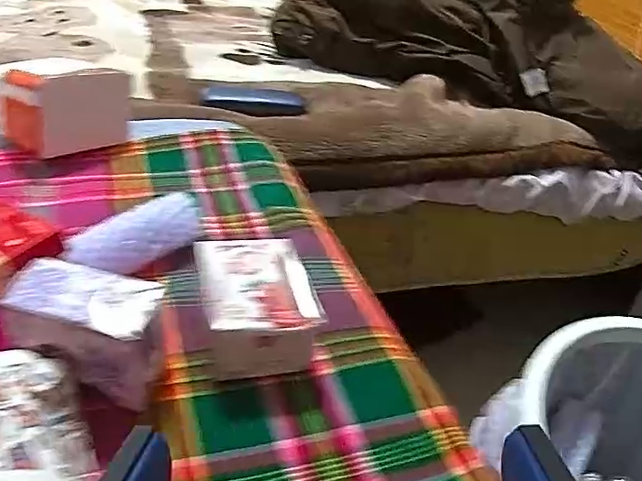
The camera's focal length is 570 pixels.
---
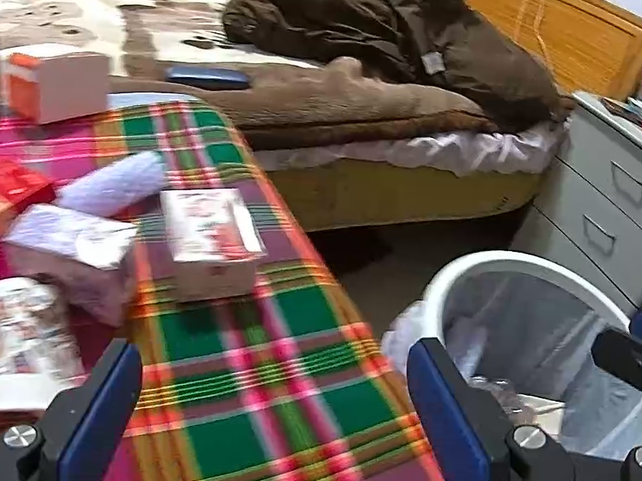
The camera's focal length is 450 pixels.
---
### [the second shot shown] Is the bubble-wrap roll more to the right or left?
left

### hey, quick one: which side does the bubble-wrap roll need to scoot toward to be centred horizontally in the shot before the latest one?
right

